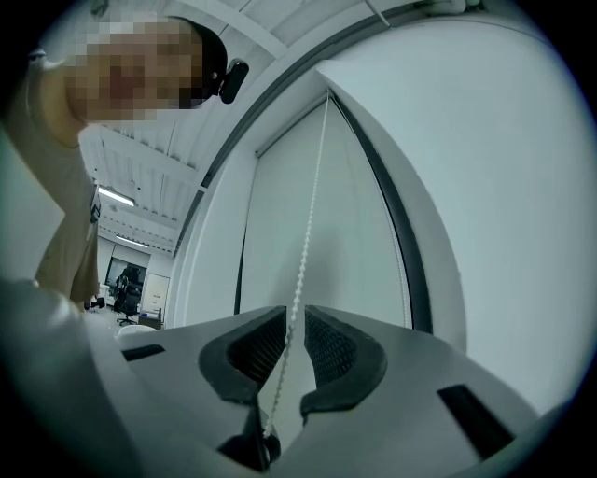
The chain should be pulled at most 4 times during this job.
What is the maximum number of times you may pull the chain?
I may pull the chain at most 4 times.
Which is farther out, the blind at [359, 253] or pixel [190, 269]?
pixel [190, 269]
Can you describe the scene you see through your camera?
My gripper's two dark jaws are in front of a pale window covering with a beaded chain hanging down between them. A person wearing a dark cap leans in on the left, with their face pixelated. Behind them is a white room with ceiling lights and a dark office chair in the distance.
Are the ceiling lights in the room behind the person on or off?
They are on.
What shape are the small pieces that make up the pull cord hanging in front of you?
They are small round beads strung in a line.
